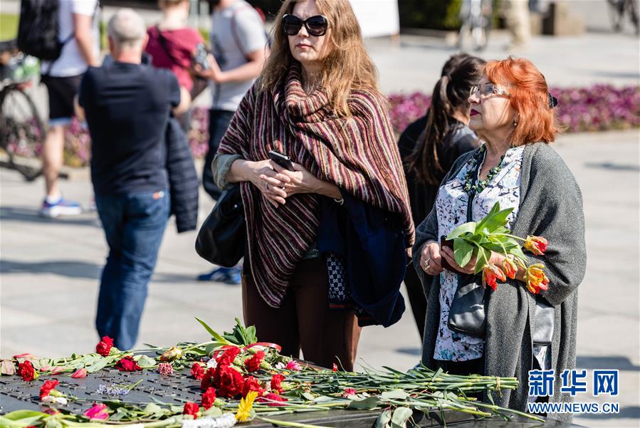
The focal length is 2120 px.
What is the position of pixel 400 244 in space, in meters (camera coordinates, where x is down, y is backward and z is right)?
(0.12, -8.18, 0.31)

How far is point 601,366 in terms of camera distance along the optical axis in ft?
39.4

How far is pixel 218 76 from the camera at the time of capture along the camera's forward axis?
14.7 meters

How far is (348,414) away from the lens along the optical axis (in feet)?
17.3

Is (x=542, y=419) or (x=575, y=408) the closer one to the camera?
(x=542, y=419)

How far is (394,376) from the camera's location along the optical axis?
594 centimetres

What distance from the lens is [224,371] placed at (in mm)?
5477

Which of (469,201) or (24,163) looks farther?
(24,163)

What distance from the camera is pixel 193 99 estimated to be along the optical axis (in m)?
17.1

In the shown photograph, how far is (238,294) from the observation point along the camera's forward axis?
583 inches

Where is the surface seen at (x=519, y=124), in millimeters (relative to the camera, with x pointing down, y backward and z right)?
(-297, -7070, 665)

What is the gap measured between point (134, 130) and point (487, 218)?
4925 millimetres

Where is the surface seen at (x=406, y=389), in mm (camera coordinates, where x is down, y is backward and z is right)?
(474, -5711, 232)

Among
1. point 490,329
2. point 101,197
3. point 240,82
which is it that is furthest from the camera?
point 240,82

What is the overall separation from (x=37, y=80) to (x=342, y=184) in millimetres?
26191

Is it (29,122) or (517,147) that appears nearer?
(517,147)

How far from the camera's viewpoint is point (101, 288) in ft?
37.7

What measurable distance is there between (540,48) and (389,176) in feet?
145

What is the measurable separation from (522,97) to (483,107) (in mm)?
150

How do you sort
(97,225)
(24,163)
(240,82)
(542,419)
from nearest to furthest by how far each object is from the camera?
1. (542,419)
2. (240,82)
3. (97,225)
4. (24,163)

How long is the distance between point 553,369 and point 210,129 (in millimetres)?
8068

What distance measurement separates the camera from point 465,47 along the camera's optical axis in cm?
4978

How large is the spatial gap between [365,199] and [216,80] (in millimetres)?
6884
